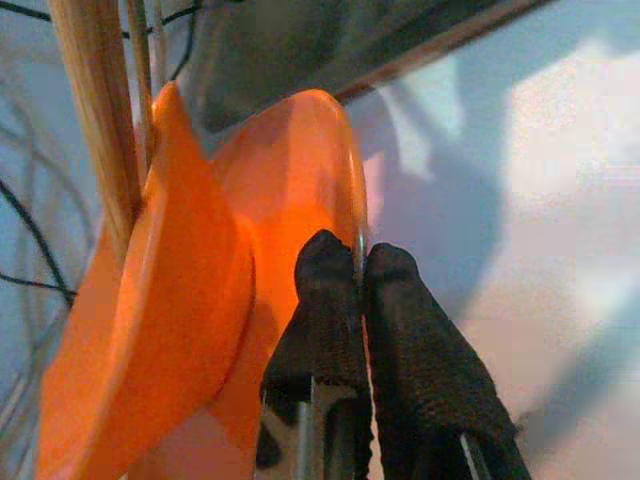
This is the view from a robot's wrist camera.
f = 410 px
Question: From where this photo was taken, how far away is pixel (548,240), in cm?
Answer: Depth: 10.8cm.

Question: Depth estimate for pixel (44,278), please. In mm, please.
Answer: Pixel (44,278) sits about 372mm away.

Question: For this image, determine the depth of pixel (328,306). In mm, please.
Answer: 72mm from the camera.

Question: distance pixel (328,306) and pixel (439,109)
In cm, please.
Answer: 10.2cm or so.

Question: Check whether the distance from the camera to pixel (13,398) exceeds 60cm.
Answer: no

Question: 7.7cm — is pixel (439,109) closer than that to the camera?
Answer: no

